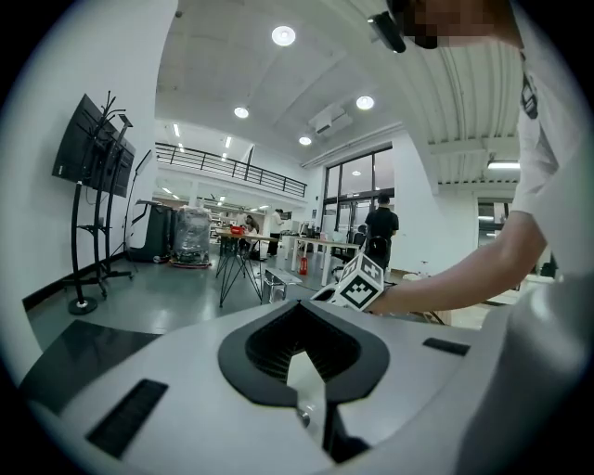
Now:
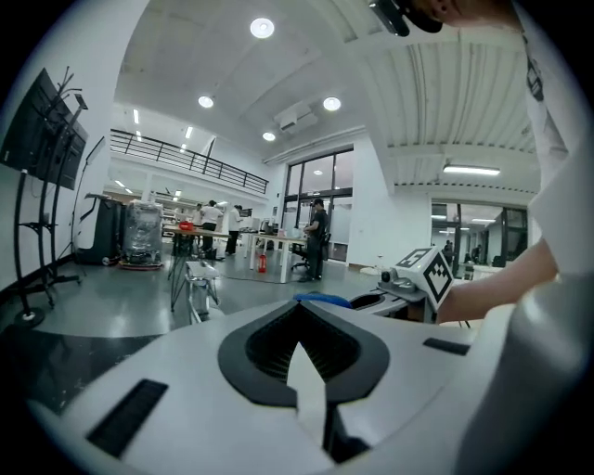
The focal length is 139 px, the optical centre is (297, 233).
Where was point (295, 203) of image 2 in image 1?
[334, 206]
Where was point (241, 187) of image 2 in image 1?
[281, 192]
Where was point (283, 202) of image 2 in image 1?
[322, 205]
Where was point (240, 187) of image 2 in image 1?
[280, 192]
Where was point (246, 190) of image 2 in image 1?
[286, 194]
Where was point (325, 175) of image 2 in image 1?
[364, 176]
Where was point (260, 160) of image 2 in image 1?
[298, 164]
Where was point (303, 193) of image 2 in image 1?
[342, 195]
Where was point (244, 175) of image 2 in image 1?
[283, 180]
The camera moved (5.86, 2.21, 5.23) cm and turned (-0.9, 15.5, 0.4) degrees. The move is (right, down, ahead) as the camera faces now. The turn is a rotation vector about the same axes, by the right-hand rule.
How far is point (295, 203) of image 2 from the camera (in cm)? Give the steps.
In image 1: (334, 206)
Lens distortion: small
With the camera's turn undone = (334, 206) rotated by (0.9, -15.5, -0.4) degrees = (295, 205)
Disparity in y = 205 − 203 = 2 px, too small to triangulate
Depth by eye ≈ 640.1 cm
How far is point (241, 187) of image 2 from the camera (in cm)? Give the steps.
In image 1: (281, 192)
Lens distortion: small
With the camera's turn undone = (281, 192) rotated by (0.9, -15.5, -0.4) degrees = (240, 187)
Disparity in x = 240 − 241 = -1 px, too small to triangulate
Depth by eye ≈ 586.8 cm
